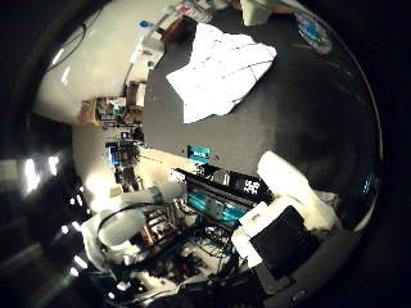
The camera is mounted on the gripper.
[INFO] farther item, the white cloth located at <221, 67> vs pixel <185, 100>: pixel <185, 100>
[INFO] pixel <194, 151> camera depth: 0.339 meters
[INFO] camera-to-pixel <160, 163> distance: 2.213 meters
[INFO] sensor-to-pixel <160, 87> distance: 0.435 meters
